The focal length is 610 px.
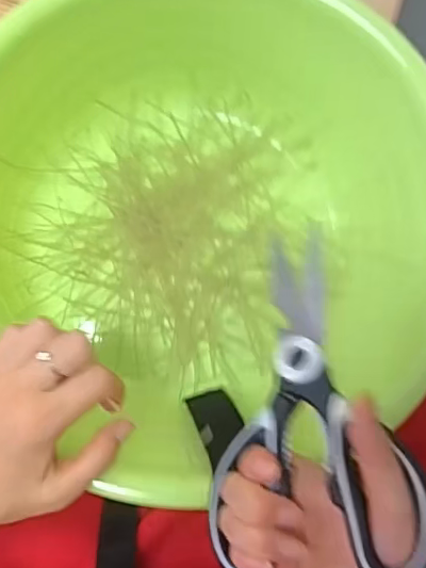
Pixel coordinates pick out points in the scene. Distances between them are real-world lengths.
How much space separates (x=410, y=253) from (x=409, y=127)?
0.085m

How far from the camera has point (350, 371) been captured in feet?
1.480

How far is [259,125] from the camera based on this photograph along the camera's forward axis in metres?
0.522

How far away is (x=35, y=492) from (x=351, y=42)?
0.358m

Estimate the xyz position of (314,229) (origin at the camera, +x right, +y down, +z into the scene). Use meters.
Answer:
(0.081, -0.045, 0.516)

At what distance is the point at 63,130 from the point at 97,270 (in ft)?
0.375

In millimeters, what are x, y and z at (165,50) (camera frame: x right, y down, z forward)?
(-39, -184, 483)

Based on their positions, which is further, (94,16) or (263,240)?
(263,240)

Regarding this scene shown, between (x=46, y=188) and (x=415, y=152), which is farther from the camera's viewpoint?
(x=46, y=188)

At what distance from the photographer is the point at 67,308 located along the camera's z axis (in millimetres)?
460

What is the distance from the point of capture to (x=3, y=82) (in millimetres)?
407

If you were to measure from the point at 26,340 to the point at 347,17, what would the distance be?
0.307 meters

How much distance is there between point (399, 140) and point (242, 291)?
15.7cm

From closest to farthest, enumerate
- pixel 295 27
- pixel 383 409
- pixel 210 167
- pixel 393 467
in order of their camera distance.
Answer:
pixel 393 467
pixel 383 409
pixel 295 27
pixel 210 167

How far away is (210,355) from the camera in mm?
487

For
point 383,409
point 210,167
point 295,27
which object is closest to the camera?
point 383,409

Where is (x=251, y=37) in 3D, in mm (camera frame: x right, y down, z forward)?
(27, -185, 471)

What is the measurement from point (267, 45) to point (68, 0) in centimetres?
15.1

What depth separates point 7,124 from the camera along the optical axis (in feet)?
1.398

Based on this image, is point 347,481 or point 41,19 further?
point 41,19

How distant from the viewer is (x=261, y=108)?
0.514m

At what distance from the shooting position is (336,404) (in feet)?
1.016

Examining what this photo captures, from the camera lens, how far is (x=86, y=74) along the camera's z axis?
0.469 m
